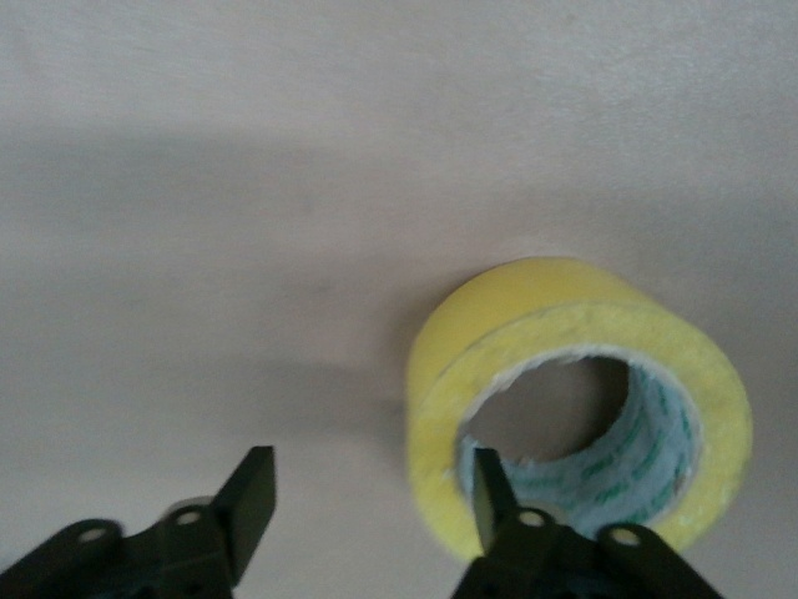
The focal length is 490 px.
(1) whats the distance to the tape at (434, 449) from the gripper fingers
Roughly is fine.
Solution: 4 centimetres.
